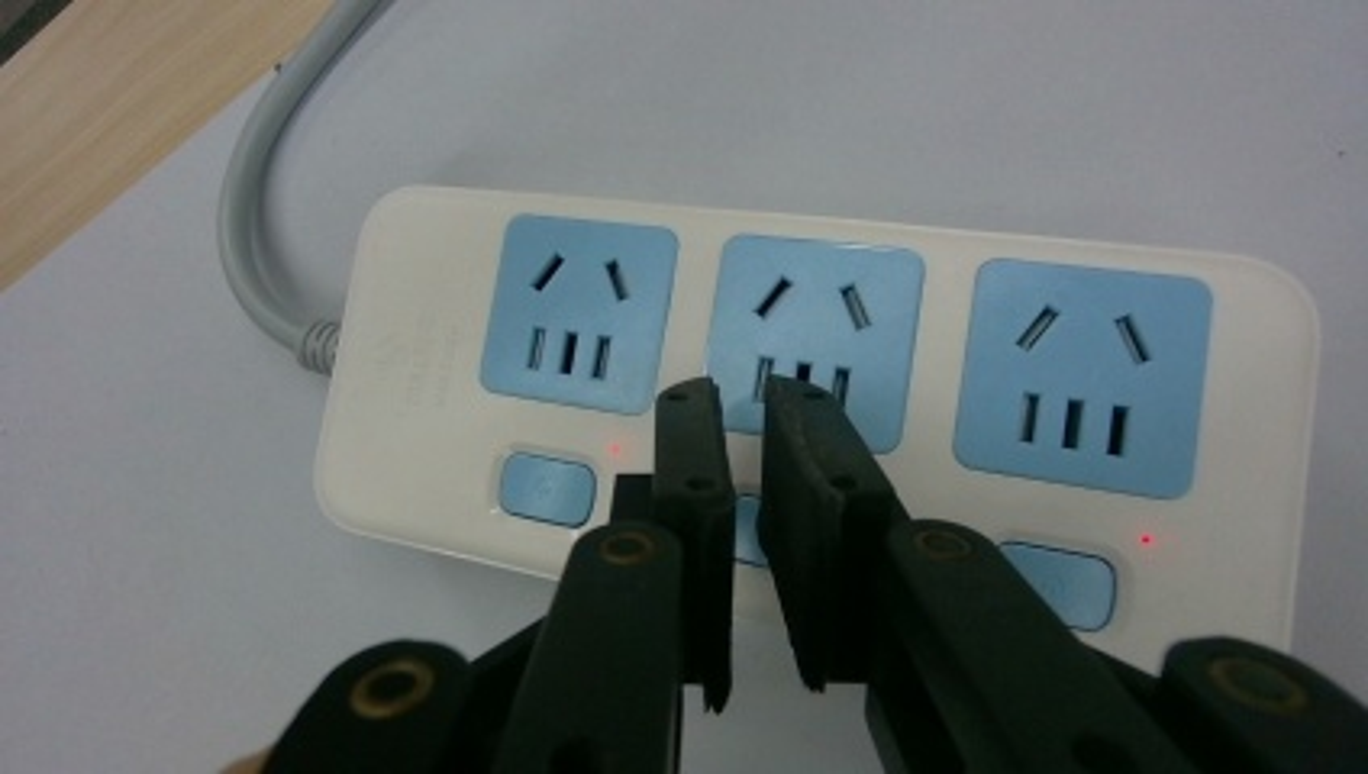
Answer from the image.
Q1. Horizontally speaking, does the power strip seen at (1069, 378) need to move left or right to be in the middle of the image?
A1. Left.

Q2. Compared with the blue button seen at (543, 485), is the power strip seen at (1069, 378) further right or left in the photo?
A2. Right.

